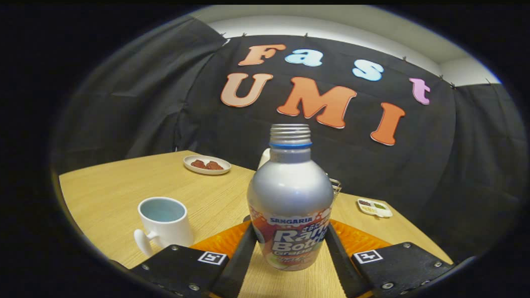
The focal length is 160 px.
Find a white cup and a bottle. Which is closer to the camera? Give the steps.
White cup: at (162, 210), depth: about 20.0 cm
Bottle: at (291, 195), depth: about 9.8 cm
Comparison: 9.8 < 20.0
Closer to the camera: bottle
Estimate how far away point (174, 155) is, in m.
0.704
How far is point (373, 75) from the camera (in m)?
0.720
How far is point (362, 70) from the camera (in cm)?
72.3
